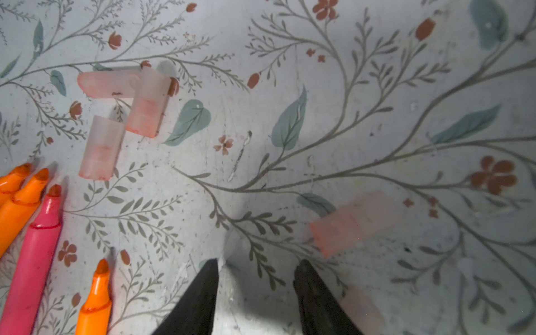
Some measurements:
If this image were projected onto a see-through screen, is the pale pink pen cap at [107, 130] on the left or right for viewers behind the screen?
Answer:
right
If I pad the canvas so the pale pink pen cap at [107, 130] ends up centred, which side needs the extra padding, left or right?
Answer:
left
